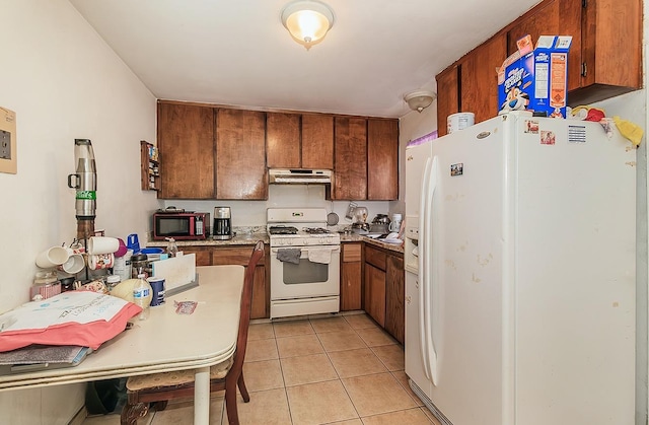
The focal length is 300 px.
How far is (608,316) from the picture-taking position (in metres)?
1.34

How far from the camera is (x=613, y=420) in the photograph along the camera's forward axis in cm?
135

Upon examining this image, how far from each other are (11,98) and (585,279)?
2.58 meters

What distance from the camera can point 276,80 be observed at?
266 cm

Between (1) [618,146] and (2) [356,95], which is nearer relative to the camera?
(1) [618,146]

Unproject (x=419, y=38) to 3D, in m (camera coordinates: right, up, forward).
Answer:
(0.63, 1.16, 1.97)

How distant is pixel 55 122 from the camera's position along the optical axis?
1.50 m

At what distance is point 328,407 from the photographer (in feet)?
6.15

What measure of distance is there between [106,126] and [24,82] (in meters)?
0.76

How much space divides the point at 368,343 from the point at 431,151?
1.88m

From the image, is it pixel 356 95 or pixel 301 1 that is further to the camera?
pixel 356 95

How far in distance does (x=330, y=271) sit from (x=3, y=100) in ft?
8.90

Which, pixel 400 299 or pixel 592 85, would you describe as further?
pixel 400 299

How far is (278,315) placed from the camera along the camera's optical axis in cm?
313

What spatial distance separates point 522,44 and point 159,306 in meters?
2.04

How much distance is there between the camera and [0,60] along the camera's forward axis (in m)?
1.17

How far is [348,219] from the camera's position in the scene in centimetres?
396

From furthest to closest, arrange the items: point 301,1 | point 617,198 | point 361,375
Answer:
point 361,375 → point 301,1 → point 617,198

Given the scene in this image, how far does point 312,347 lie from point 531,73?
250cm

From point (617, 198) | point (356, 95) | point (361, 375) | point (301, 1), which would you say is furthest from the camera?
point (356, 95)

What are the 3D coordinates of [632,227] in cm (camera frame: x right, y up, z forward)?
(143, -7, 138)

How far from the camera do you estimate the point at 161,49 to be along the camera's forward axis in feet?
7.02

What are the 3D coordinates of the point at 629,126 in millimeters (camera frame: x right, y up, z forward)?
(1355, 383, 1316)
